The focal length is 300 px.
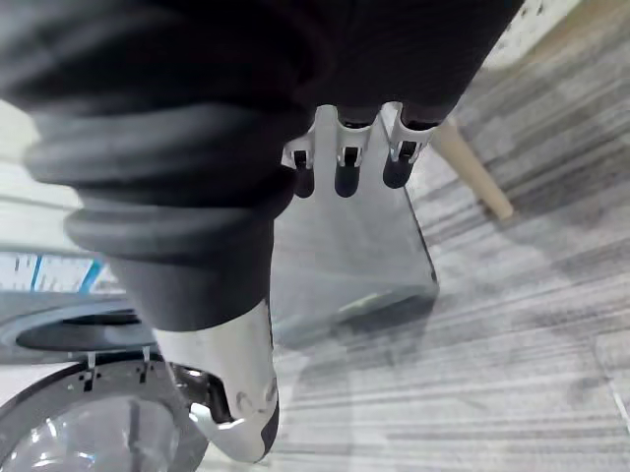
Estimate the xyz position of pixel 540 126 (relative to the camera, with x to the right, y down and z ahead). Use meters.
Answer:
(0.391, -0.203, 0.495)

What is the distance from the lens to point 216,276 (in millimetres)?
61

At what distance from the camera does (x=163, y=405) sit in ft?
2.013

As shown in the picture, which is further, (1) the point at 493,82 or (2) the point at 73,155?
(1) the point at 493,82

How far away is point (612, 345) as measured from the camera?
16.08 inches

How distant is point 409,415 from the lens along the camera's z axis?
1.978ft

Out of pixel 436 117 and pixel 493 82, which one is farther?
pixel 493 82

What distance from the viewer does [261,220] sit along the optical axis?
0.197 ft

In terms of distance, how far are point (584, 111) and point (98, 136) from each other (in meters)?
0.649

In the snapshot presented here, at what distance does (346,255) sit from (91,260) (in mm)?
321

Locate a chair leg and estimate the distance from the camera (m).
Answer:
(473, 176), 0.414 m

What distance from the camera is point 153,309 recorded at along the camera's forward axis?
0.064 m

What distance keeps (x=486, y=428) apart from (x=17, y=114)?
728 mm

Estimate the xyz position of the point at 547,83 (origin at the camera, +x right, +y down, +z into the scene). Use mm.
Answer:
(404, -276, 493)

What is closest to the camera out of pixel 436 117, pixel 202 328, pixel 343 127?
pixel 202 328

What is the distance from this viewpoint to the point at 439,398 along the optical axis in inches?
22.24

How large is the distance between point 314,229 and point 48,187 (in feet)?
0.946

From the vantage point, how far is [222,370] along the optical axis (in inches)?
2.86
